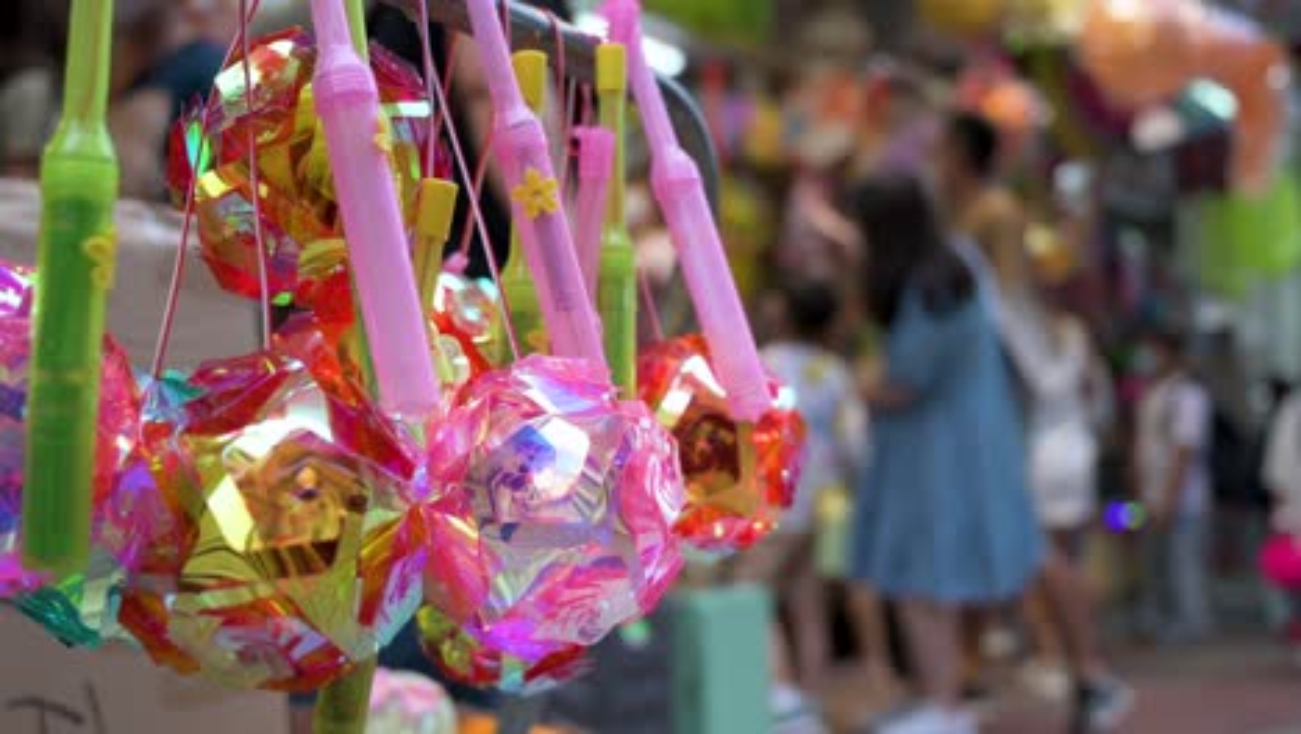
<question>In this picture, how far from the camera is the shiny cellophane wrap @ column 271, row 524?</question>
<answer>1.22 m.</answer>
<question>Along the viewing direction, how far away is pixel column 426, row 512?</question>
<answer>1.31 m.</answer>
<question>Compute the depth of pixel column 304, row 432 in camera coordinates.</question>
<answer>1.24 m.</answer>
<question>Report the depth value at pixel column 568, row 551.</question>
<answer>1.31 m.</answer>
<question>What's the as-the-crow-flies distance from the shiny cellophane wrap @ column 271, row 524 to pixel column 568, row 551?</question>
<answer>0.17 m.</answer>
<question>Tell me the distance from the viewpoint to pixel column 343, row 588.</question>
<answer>1.25 m.</answer>
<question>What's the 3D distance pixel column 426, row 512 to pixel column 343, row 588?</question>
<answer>0.08 m.</answer>
